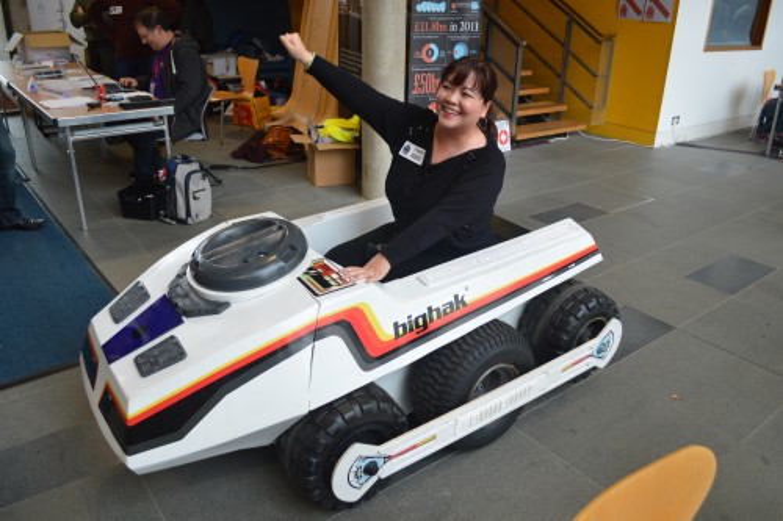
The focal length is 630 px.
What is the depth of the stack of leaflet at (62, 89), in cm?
448.8
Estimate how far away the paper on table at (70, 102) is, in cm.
393.2
